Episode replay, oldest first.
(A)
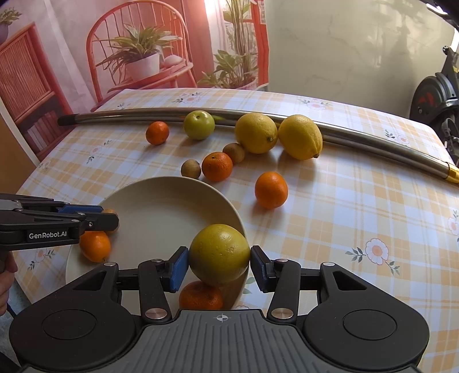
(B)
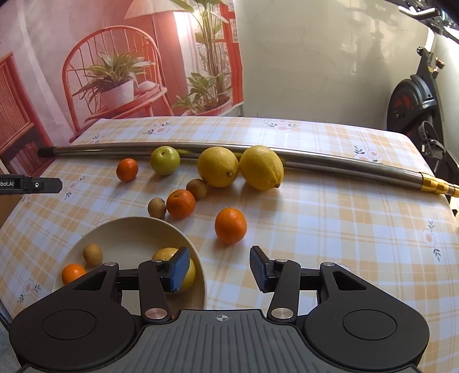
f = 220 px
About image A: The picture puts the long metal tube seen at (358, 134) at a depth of 25.5 centimetres.
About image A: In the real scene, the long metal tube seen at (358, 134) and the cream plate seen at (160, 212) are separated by 29.4 centimetres, point to point.
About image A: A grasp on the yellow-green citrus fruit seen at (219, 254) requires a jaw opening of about 4.1 centimetres.
